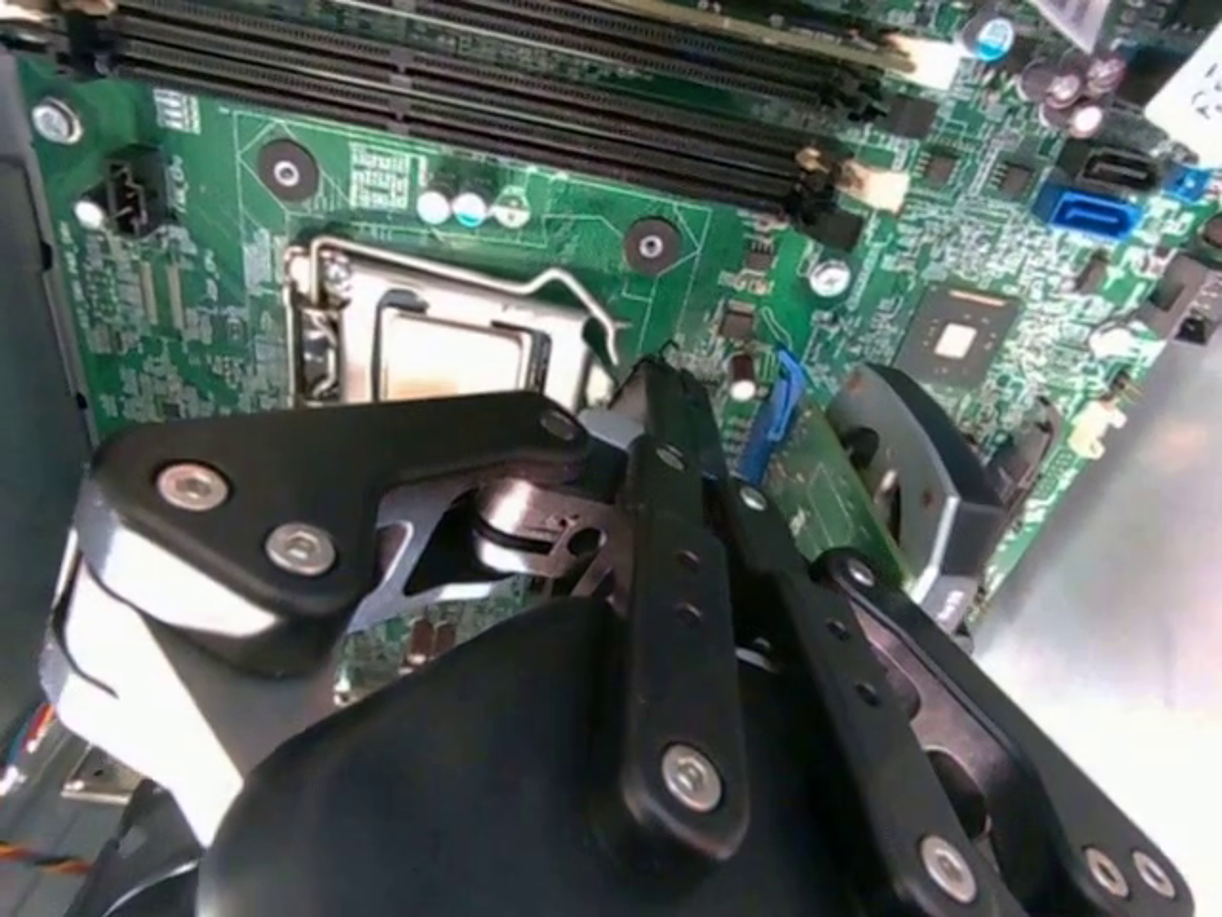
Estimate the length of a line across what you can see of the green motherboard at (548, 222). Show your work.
Actual size ≈ 23.9 cm
Opposite edges: (74, 127), (1163, 347)
Size in pixels = √((1163 − 74)² + (347 − 127)²) = 1111 px
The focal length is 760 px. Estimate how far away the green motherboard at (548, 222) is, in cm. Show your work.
Distance = focal length × actual size / size in pixels = 760 × 23.9 / 1111 = 16.3 cm
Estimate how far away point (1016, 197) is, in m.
0.154
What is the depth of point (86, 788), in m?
0.210
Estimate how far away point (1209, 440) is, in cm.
17.7
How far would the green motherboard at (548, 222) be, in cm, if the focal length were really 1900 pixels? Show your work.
Distance = focal length × actual size / size in pixels = 1900 × 23.9 / 1111 = 40.9 cm
